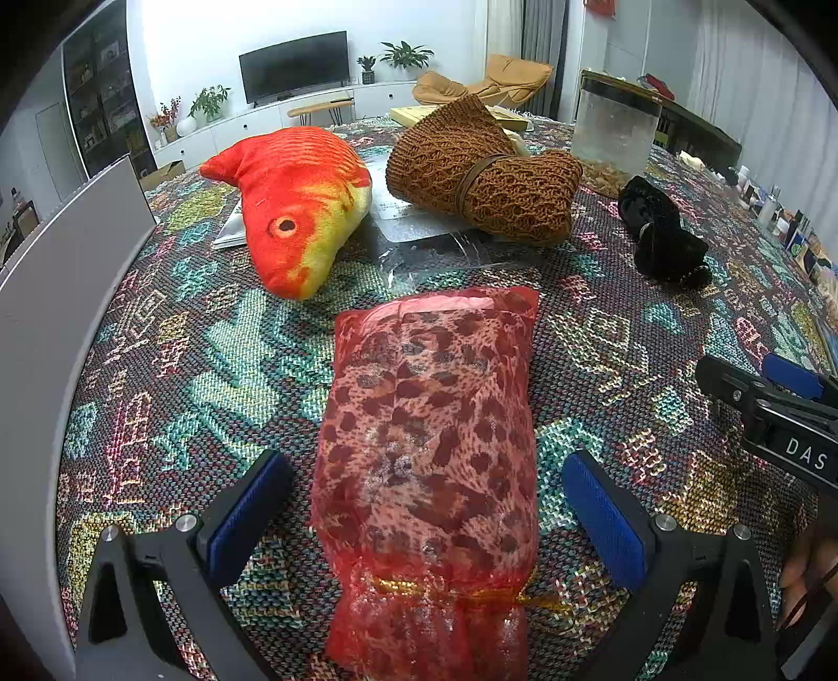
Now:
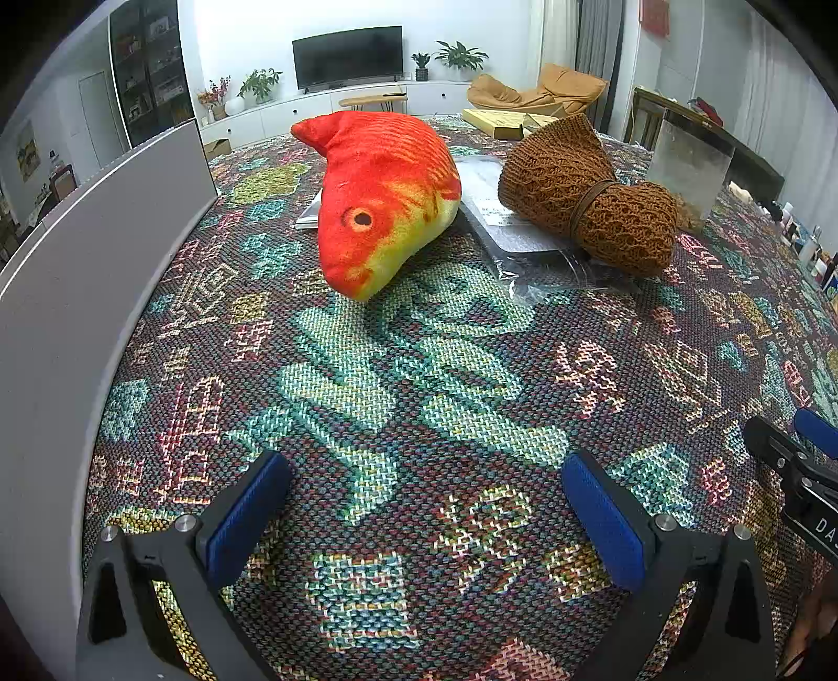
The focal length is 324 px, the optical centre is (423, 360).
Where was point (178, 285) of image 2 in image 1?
[120, 314]
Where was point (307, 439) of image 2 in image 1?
[209, 437]
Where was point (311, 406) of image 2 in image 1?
[213, 409]
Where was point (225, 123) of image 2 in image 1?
[178, 145]
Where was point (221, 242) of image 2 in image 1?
[155, 269]
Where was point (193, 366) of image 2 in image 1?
[129, 385]
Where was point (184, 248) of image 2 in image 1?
[126, 278]
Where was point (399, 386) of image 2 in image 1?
[283, 383]
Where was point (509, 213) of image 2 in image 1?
[406, 205]
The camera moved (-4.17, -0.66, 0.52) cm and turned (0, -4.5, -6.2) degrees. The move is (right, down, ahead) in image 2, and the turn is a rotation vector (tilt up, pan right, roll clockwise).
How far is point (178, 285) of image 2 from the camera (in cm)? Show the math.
Match in image 1: (120, 314)
Lens distortion: too large to triangulate
Estimated depth ≈ 17.7 cm
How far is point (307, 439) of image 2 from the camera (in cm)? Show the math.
Match in image 1: (209, 437)
Lens distortion: too large to triangulate
Estimated depth ≈ 11.6 cm
